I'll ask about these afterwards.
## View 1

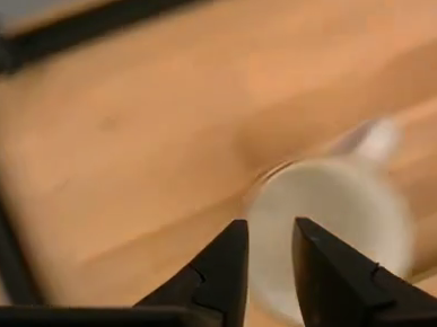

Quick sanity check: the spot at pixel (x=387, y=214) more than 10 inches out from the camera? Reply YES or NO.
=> NO
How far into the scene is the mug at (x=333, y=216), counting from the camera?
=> It's 7.2 inches away.
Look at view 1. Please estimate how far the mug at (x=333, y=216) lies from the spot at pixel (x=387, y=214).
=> Around 1.1 inches, point to point.
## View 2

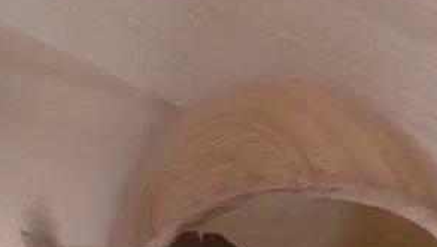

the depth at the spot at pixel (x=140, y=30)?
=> Its depth is about 5.8 inches.
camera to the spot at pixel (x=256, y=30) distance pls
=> It's about 5.8 inches away.
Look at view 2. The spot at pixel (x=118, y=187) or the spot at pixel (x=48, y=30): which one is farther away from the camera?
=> The spot at pixel (x=118, y=187), by depth.
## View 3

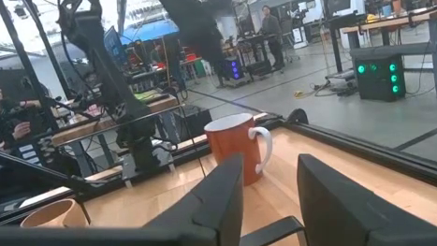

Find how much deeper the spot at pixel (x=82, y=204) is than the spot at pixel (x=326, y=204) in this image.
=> Approximately 25.2 inches.
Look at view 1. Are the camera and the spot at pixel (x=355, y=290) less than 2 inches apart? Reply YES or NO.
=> NO
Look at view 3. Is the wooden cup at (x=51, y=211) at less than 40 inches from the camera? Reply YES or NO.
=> YES
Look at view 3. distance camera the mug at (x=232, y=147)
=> Somewhere near 21.7 inches.
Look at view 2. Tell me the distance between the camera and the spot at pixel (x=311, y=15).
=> That's 5.7 inches.
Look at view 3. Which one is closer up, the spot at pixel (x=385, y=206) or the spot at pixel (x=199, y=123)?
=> That's the spot at pixel (x=385, y=206).
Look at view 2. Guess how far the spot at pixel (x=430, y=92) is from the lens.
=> The depth is 6.1 inches.
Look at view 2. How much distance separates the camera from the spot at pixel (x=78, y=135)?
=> It's about 6.3 inches away.
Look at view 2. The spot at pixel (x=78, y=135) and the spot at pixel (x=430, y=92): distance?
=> The distance is about 4.4 inches.
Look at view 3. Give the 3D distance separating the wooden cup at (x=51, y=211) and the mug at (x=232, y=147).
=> approx 13.9 inches
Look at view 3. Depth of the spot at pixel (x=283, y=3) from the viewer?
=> It's 184.8 inches away.
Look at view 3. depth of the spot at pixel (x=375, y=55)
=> The depth is 121.4 inches.
